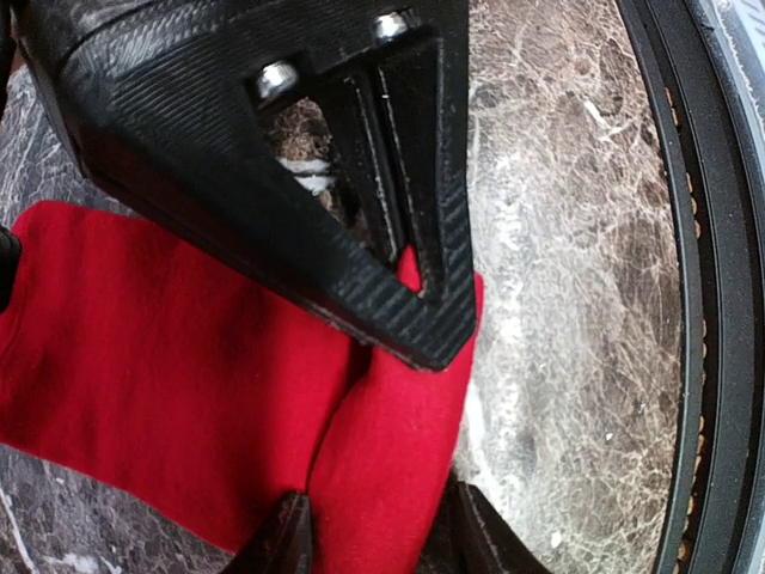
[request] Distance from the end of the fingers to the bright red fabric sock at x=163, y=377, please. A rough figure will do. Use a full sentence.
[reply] From the fingertips, the distance to the bright red fabric sock at x=163, y=377 comes to 6 cm.
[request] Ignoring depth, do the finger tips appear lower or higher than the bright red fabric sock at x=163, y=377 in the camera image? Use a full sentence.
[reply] The finger tips are lower in the camera image.
